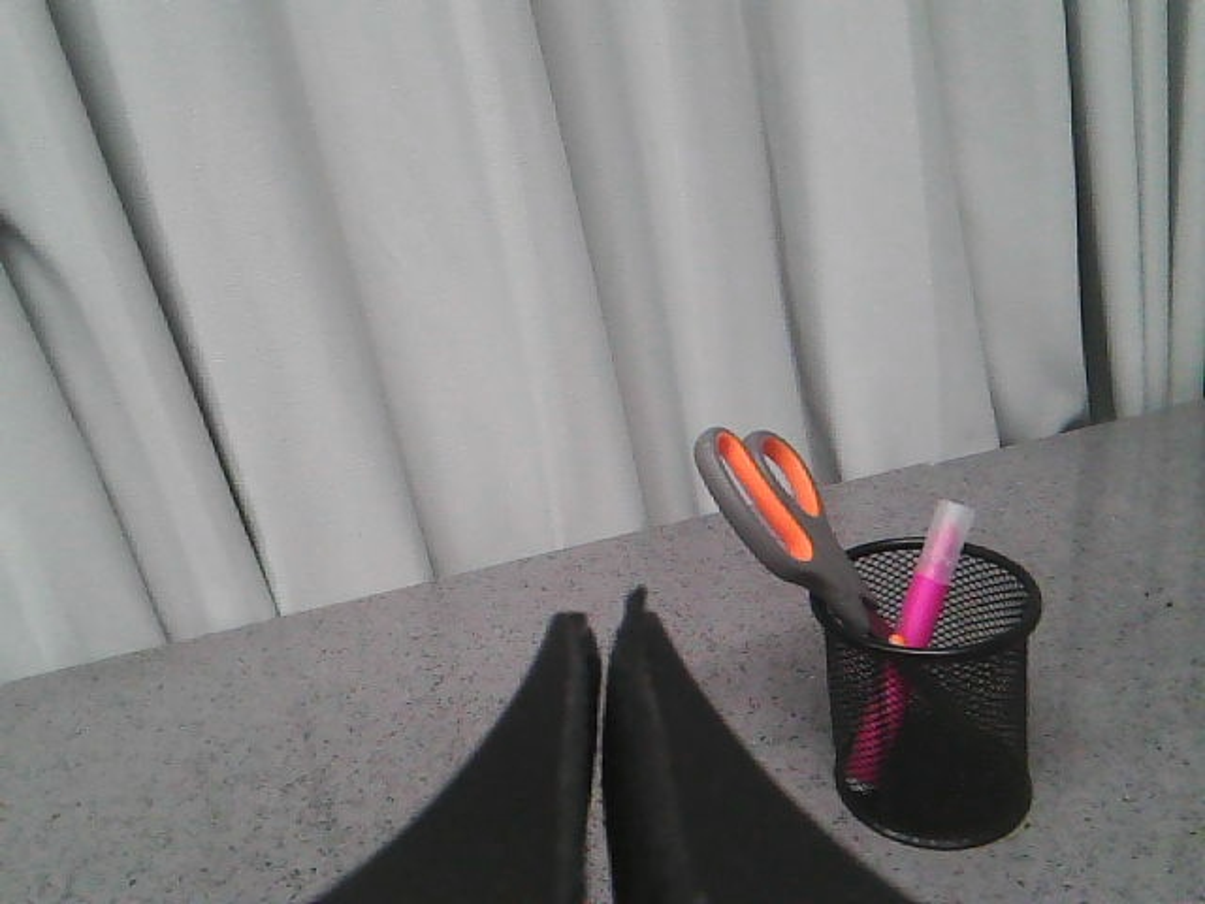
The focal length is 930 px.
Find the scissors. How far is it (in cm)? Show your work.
Position in the image: (780, 522)
Opposite edges: (729, 432), (844, 622)
Apparent size = sqrt((844 - 729)^2 + (622 - 432)^2) = 222 px
Actual size ≈ 9.0 cm
Depth = focal length * actual size / apparent size = 930 * 9.0 / 222 = 37.7 cm
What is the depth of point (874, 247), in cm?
65.4
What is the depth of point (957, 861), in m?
0.372
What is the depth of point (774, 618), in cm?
55.1
